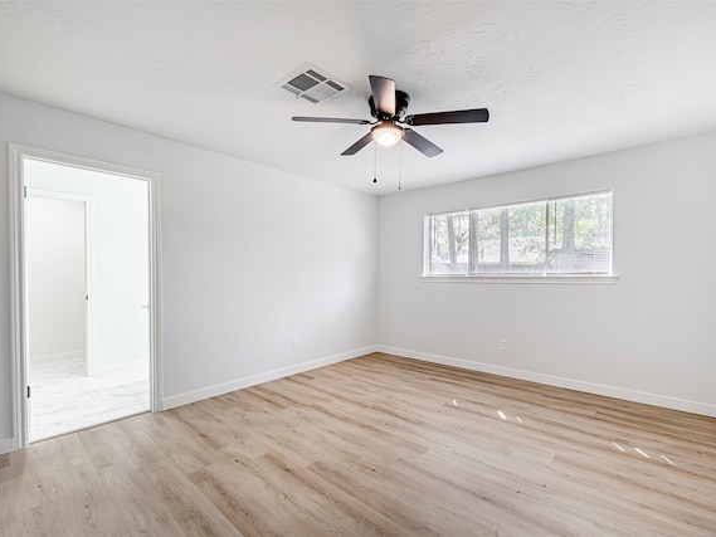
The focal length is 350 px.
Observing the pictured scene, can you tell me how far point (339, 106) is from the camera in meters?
2.61

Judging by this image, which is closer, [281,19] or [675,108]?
[281,19]

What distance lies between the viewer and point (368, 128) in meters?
3.03

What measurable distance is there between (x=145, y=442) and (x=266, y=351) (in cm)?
160

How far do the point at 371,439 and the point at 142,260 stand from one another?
409 cm

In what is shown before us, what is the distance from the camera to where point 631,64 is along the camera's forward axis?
2101 mm

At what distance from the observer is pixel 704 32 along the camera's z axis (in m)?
1.81

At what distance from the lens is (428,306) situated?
5.06m

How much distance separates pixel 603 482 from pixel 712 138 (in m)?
3.10

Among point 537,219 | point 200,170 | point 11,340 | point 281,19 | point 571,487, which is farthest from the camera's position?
point 537,219

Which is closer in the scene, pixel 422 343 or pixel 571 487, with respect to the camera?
pixel 571 487

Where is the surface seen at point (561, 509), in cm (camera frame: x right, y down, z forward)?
(110, 131, 190)

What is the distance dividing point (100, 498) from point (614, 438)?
3.53 metres

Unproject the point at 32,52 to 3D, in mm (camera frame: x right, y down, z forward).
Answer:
(-1860, -1235, 1977)

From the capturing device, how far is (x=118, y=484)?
212 cm

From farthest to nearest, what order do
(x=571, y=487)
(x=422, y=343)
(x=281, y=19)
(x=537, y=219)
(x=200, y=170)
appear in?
(x=422, y=343) → (x=537, y=219) → (x=200, y=170) → (x=571, y=487) → (x=281, y=19)

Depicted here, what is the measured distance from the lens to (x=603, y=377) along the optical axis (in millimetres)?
3651

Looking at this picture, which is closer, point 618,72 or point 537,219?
point 618,72

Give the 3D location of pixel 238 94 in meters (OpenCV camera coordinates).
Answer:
(-0.85, -1.23, 2.47)

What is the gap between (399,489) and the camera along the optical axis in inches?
81.8

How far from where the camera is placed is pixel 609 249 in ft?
12.1

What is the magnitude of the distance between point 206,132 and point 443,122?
6.92 feet

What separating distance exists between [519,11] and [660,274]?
298 centimetres
